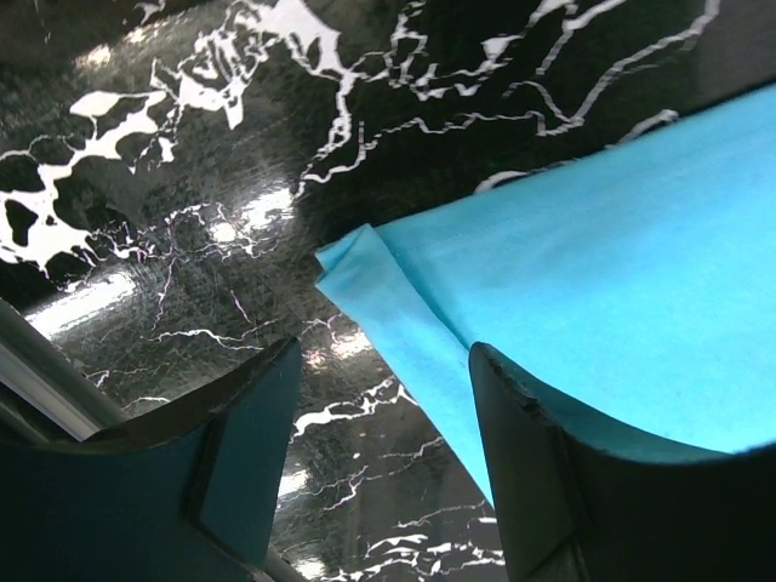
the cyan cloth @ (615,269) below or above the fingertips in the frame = above
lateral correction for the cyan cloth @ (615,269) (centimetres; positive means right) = 8
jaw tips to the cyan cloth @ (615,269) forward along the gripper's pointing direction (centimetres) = 4
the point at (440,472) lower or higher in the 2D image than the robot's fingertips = lower
